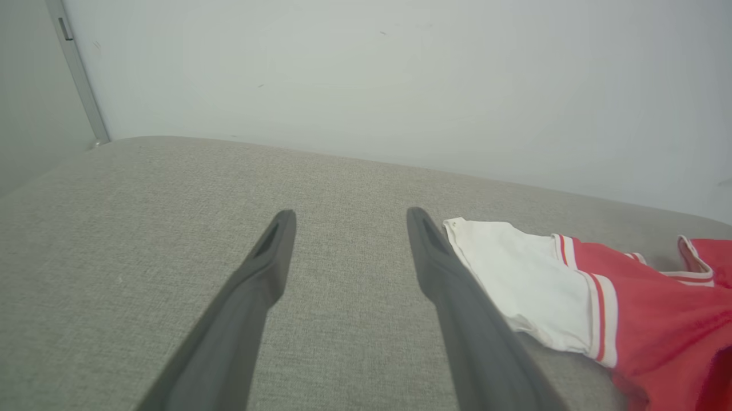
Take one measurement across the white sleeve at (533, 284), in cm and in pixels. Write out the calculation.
Physical size ≈ 13.9 cm
Endpoints: (477, 221), (589, 347)
Size in pixels = sqrt((589 - 477)^2 + (347 - 221)^2) = 169 px
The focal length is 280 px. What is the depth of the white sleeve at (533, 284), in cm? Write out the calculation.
Depth = focal length * physical size / size in pixels = 280 * 13.9 / 169 = 23.0 cm
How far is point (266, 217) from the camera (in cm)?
26.5
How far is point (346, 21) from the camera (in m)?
0.46
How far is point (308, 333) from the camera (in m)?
0.18
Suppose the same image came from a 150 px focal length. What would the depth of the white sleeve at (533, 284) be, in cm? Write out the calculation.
Depth = focal length * physical size / size in pixels = 150 * 13.9 / 169 = 12.3 cm
